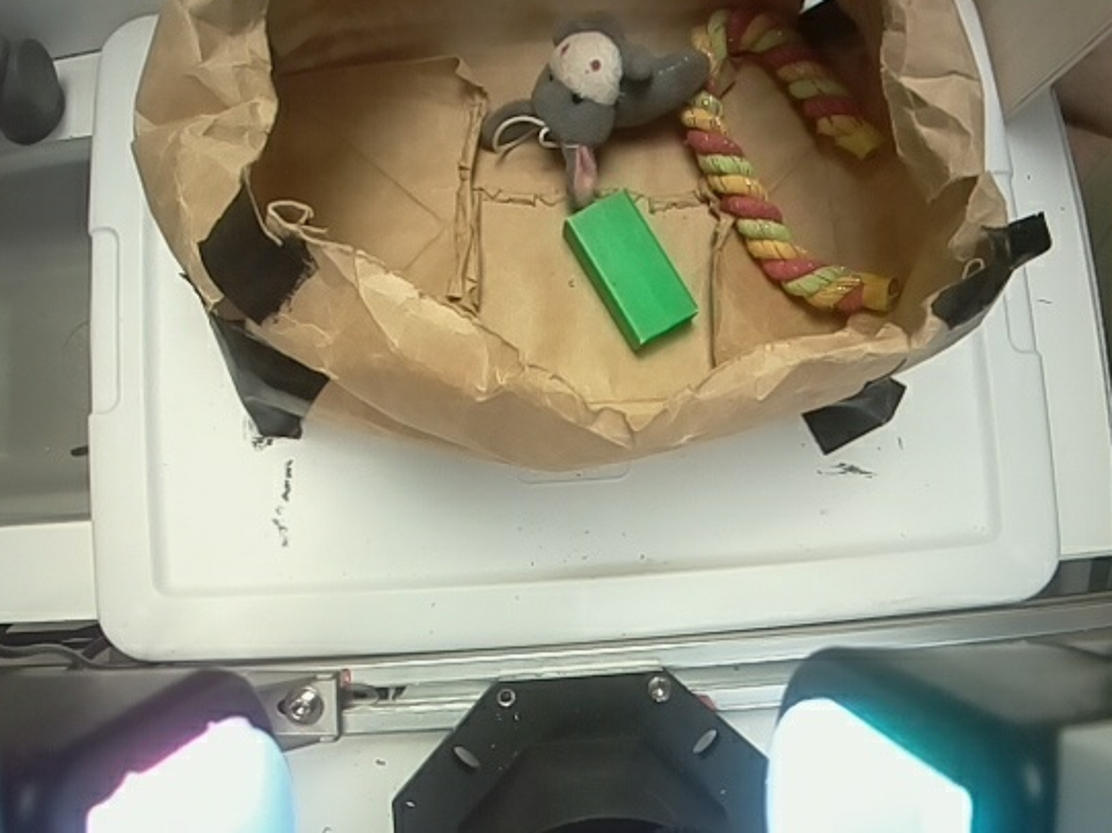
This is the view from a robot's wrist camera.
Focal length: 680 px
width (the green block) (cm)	3.2
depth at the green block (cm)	27.7
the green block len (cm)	6.1
